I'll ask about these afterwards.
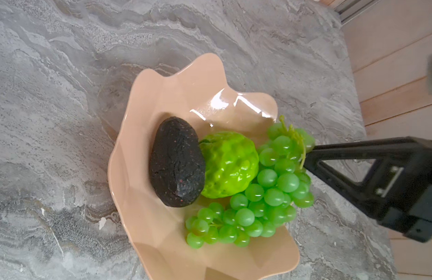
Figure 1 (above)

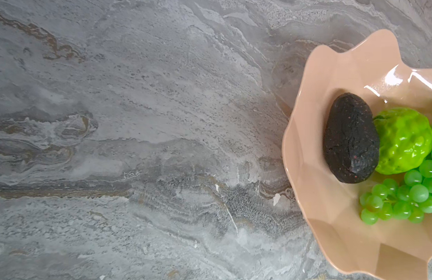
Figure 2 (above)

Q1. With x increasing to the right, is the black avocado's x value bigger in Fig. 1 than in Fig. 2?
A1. No.

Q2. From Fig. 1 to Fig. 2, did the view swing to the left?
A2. Yes.

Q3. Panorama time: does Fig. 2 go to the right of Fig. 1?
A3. No.

